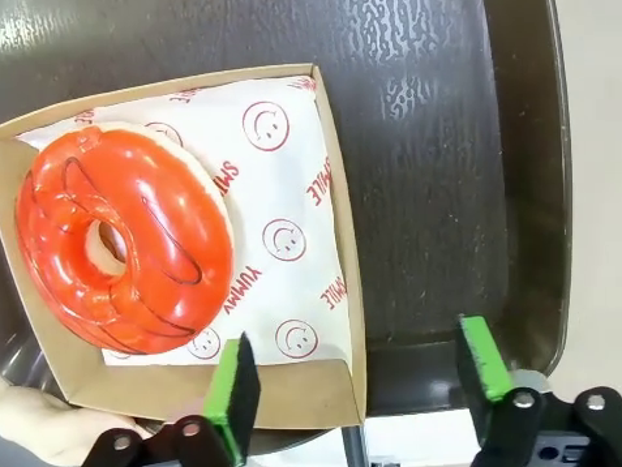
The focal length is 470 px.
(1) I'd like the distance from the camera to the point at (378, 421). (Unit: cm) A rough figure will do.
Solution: 47 centimeters.
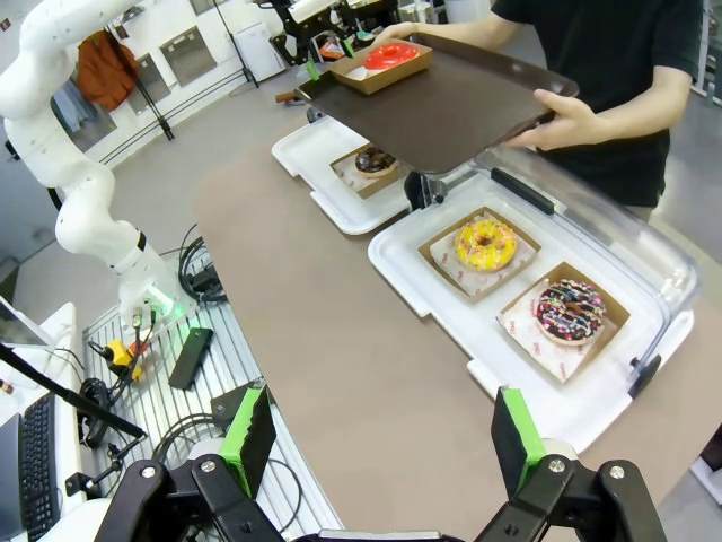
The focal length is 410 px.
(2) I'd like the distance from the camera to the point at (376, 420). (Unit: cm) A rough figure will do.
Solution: 51 centimeters.
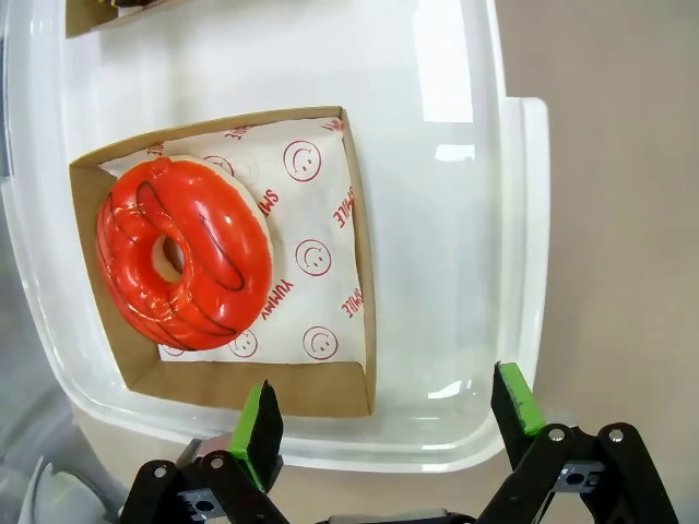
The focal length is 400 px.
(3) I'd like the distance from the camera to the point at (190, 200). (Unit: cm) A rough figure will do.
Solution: 15 centimeters.
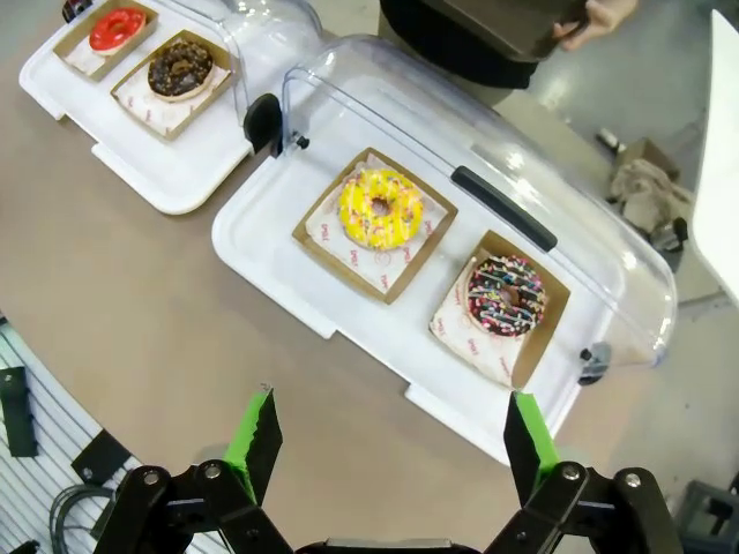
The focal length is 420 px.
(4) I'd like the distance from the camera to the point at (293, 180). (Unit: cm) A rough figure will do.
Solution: 46 centimeters.
